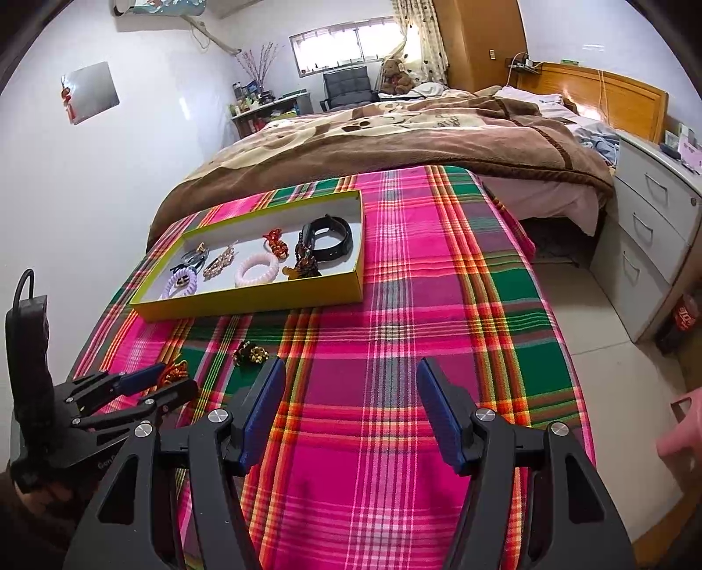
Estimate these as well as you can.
Compute the depth of the surface at (527, 432) in camera coordinates.
A) 20mm
B) 37mm
C) 11mm
D) 68mm
D

I need the actual distance from the surface at (470, 424) to the surface at (434, 240), not the on-screen one.
A) 1001mm
B) 215mm
C) 358mm
D) 599mm
B

Taking depth into account, what's the distance between the surface at (527, 432) and the surface at (365, 293)?
A) 172mm
B) 95mm
A

Estimate the camera's range to the surface at (434, 240).
A) 434mm
B) 258mm
B

farther from camera: the surface at (445, 189) or the surface at (393, 363)?
A) the surface at (393, 363)
B) the surface at (445, 189)
B

The surface at (365, 293) is less than 120mm from camera, true?
A) No
B) Yes
A

Length of the straight line joining the surface at (393, 363) and the surface at (445, 189)?
A) 443mm
B) 263mm
B

what depth is the surface at (470, 424) at
A) 116mm
B) 189mm
C) 71mm
D) 44mm
C

